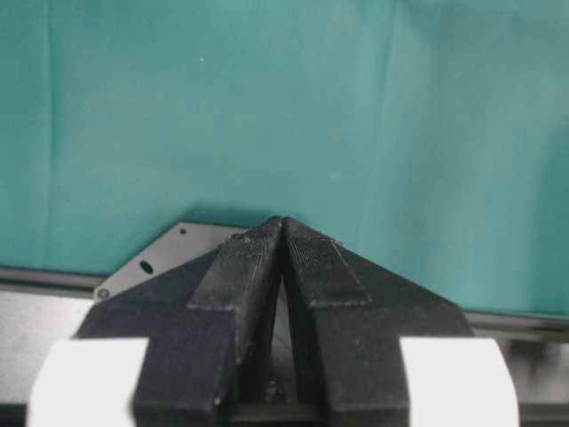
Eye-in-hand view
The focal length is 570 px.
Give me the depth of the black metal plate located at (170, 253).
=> Around 43.8 cm.
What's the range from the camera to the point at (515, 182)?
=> Around 45.6 cm.
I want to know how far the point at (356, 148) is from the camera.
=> Around 44.3 cm.
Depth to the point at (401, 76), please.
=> Around 43.1 cm.
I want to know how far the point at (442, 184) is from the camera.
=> Around 45.4 cm.
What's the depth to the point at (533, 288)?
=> Around 47.9 cm.
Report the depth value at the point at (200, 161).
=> Around 43.9 cm.
